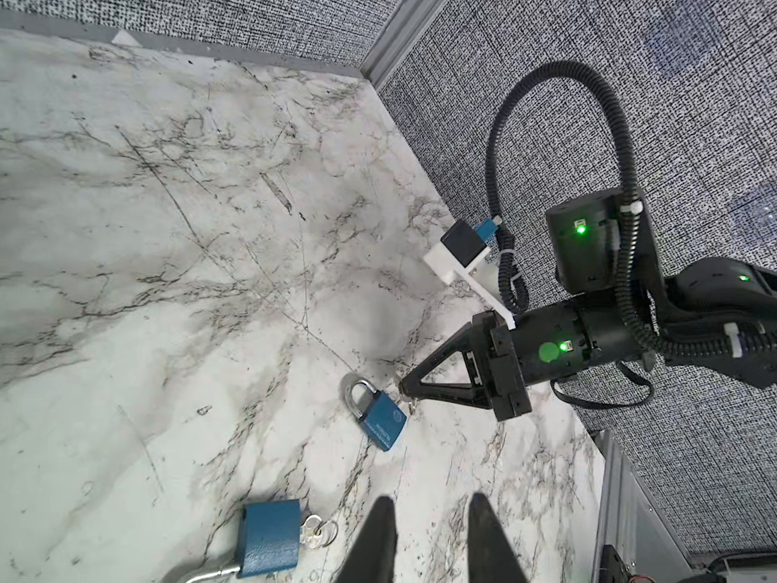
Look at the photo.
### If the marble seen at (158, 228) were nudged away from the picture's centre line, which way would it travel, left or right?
left

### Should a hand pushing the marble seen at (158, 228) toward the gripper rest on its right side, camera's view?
no

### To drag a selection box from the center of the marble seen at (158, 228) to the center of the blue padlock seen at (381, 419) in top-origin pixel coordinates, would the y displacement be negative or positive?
positive

